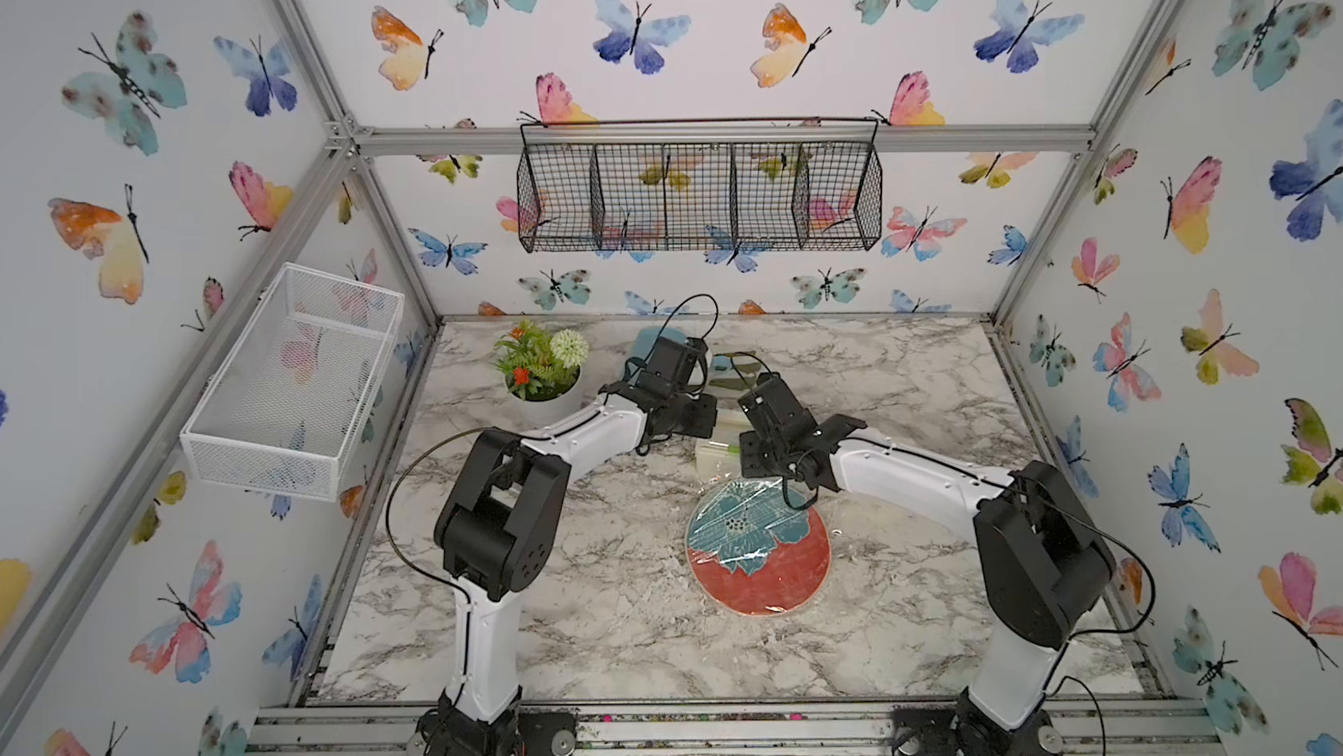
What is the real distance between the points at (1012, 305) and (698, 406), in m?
0.746
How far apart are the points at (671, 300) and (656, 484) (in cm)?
42.6
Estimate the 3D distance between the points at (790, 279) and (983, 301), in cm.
41.2
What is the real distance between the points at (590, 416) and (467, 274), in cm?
68.2
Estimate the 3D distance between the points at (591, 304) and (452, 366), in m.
0.300
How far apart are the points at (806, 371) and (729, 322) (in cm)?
19.4
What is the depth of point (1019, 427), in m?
1.067
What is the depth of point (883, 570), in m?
0.901
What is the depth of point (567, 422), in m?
0.625
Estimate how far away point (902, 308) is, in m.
1.265
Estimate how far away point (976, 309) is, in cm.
126.6
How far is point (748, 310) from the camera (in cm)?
127.0
